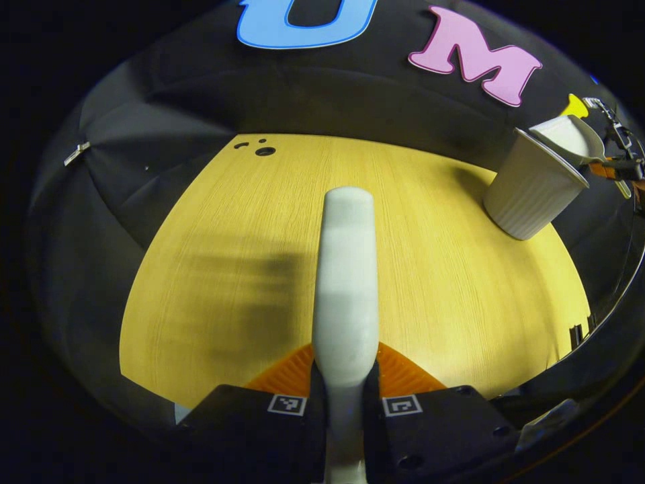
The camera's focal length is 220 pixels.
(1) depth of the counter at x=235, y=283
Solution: 28.8 cm
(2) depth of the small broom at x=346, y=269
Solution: 12.1 cm
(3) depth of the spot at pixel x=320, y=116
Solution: 52.2 cm
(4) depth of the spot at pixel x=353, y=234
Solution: 13.2 cm
